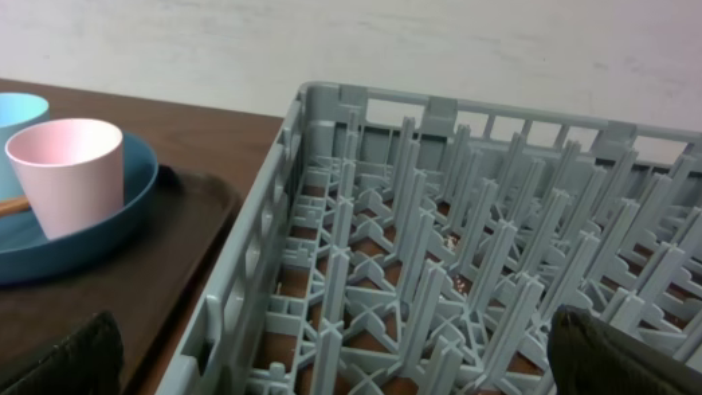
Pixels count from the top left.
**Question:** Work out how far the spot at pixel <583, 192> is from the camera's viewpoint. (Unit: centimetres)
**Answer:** 40.5

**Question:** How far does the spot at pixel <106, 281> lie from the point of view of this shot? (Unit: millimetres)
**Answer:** 313

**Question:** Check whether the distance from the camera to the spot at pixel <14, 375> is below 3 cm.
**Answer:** no

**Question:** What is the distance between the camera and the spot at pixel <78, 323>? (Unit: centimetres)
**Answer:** 27.9

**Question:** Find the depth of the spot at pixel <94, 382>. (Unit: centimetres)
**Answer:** 8.2

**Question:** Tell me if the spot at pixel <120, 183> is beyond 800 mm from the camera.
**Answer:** no

